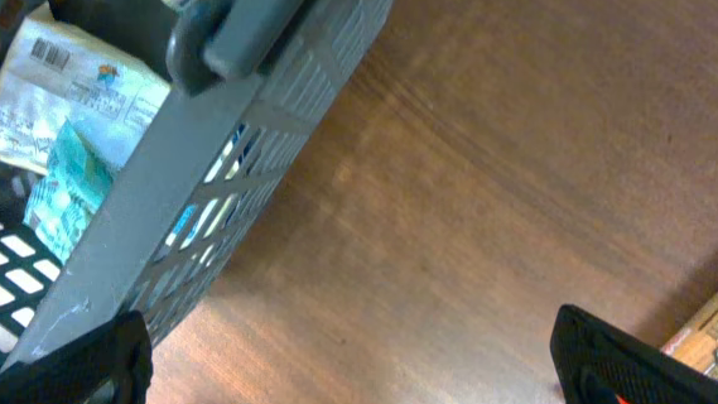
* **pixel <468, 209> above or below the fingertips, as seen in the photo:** above
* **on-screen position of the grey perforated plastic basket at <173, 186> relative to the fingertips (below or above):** above
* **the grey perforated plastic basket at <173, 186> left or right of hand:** left
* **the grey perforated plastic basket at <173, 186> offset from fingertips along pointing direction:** 5.5 cm
